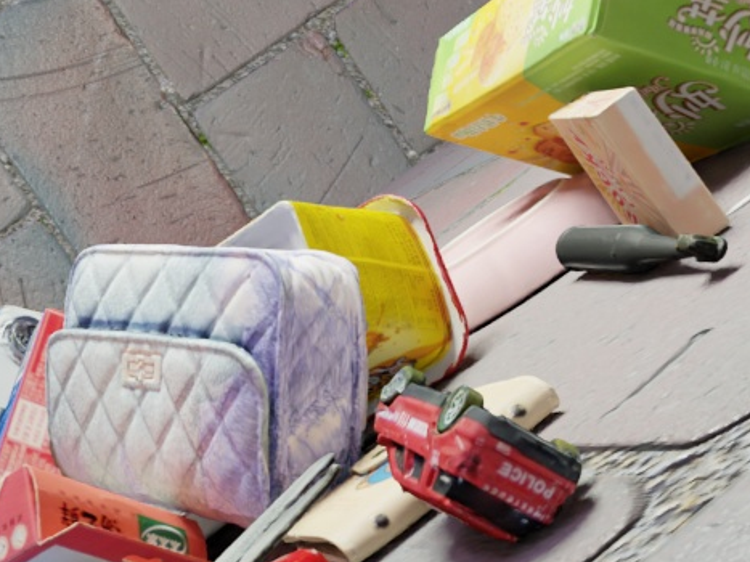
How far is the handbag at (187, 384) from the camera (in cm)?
73.4
